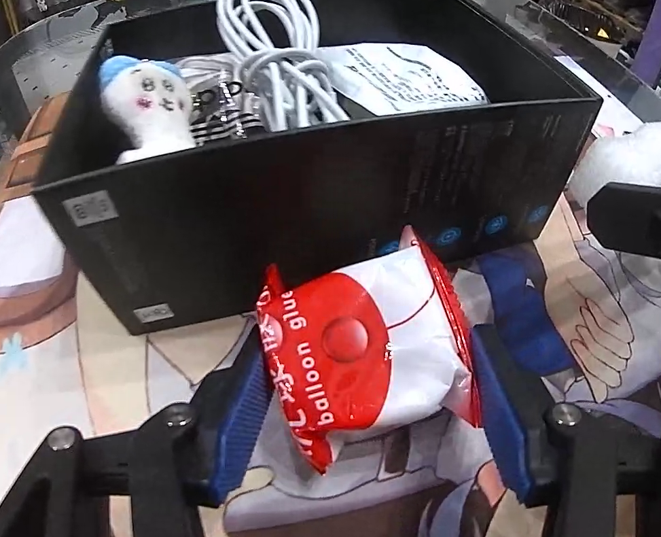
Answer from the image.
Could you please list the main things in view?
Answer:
In view are a black box holding a plush toy, a coiled pale cable and some packets, a red and white packet between the gripper's jaws, and a surface with a cartoon-style illustration.
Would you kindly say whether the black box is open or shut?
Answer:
The black box is open at the top.
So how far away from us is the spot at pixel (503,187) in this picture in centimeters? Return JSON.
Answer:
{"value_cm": 13}
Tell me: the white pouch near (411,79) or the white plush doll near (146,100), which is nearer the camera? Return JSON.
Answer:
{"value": "white plush doll"}
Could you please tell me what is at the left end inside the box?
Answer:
It is a small white plush toy with a blue top and pink cheeks.
